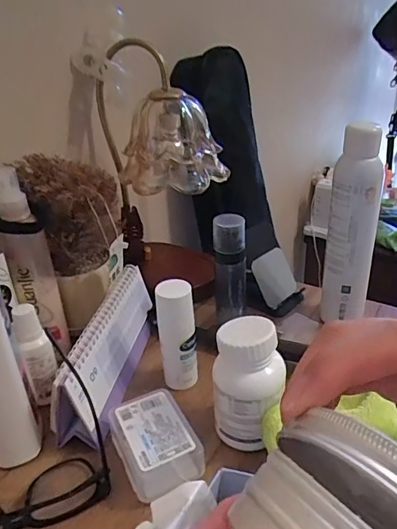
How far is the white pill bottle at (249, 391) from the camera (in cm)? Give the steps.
Endpoints: (249, 315), (249, 452)
Actual size ≈ 12.2 cm
Size in pixels = 452 - 315 = 137 px
Focal length ≈ 460 px
Depth = focal length × actual size / size in pixels = 460 × 12.2 / 137 = 41.0 cm
